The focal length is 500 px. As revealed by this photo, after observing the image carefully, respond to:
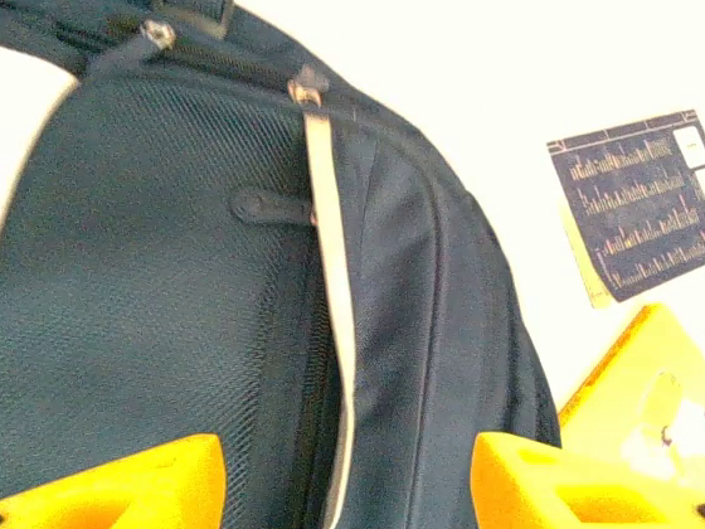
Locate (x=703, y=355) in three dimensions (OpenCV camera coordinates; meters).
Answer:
(0.273, 0.071, 0.388)

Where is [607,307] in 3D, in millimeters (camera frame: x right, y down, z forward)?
(190, 32, 371)

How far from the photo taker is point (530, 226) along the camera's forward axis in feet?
1.185

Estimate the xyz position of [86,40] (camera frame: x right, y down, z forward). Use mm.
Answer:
(-110, -92, 202)

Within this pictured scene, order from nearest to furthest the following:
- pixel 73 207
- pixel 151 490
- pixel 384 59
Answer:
pixel 151 490 → pixel 73 207 → pixel 384 59

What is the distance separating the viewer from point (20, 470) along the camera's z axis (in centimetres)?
16.8

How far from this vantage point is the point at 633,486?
7.0cm

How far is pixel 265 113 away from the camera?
224 mm

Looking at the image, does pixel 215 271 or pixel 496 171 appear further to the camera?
pixel 496 171

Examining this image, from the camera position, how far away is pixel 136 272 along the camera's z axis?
7.65 inches

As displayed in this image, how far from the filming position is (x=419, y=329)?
22.7 cm

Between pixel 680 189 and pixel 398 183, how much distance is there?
307mm

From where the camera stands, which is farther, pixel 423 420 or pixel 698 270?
pixel 698 270

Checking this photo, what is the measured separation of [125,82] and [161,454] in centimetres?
17.7

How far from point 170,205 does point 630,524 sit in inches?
7.45

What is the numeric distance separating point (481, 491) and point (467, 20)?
14.54 inches

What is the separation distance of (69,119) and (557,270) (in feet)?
1.042

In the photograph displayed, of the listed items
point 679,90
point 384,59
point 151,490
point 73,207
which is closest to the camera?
point 151,490

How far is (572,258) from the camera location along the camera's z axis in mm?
370

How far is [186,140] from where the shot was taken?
0.211 meters

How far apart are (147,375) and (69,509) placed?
0.127 metres

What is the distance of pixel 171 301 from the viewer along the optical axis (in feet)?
0.647

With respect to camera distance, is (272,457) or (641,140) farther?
(641,140)
